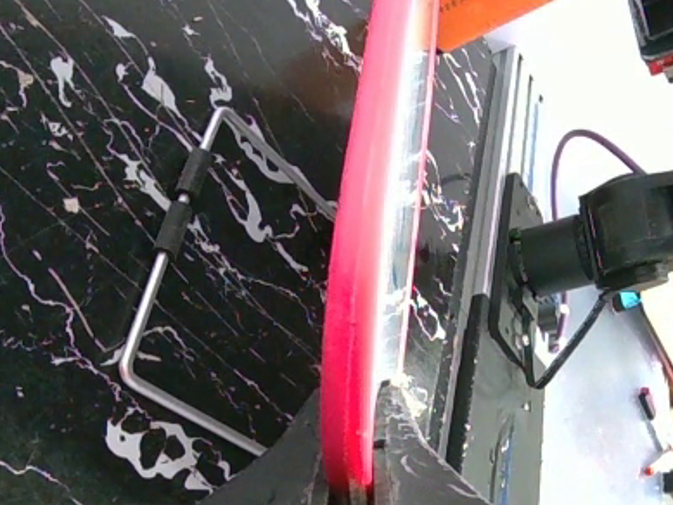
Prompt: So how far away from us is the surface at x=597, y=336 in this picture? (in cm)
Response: 76.9 centimetres, roughly.

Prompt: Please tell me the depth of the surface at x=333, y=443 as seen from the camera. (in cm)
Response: Maybe 9.3 centimetres.

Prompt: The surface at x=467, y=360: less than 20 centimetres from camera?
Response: No

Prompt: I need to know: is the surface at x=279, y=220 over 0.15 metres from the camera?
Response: Yes

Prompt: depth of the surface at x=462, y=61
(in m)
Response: Roughly 0.646 metres.

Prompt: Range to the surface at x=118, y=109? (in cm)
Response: Looks like 29.3 centimetres.

